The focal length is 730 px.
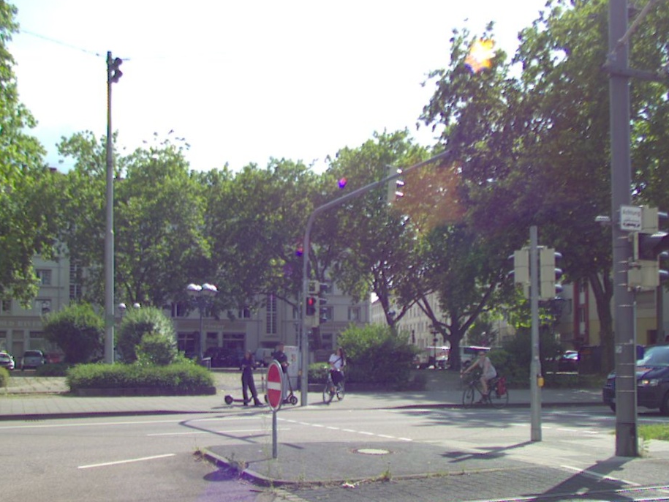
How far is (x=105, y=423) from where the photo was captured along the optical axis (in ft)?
55.9

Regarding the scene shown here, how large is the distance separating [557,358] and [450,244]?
59.9 ft

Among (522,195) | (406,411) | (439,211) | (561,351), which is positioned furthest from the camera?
(439,211)

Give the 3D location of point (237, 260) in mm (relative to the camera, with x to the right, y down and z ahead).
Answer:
(-8194, 708, 61199)

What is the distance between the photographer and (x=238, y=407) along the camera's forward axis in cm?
2109

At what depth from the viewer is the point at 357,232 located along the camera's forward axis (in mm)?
60624

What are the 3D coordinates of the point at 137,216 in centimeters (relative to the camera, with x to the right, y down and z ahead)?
(-1349, -231, 4916)

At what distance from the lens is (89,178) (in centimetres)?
5745

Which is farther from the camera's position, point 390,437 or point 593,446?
point 390,437

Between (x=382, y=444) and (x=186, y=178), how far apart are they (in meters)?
45.3

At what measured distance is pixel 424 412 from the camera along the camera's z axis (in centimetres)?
2125

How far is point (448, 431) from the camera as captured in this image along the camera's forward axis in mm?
14577

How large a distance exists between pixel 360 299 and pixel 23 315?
3420 cm

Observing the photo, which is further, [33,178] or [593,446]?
[33,178]

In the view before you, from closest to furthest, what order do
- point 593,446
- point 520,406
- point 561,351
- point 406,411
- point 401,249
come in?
point 593,446 < point 406,411 < point 520,406 < point 561,351 < point 401,249

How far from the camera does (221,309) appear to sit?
4963cm

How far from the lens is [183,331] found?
77.1m

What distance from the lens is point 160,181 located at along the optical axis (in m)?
54.0

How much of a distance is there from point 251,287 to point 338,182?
11.3m

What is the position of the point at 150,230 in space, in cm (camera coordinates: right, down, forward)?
(-1274, -143, 4973)

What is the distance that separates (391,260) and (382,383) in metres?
26.9

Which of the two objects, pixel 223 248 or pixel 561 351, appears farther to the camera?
pixel 223 248

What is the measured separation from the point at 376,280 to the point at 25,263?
29780 millimetres
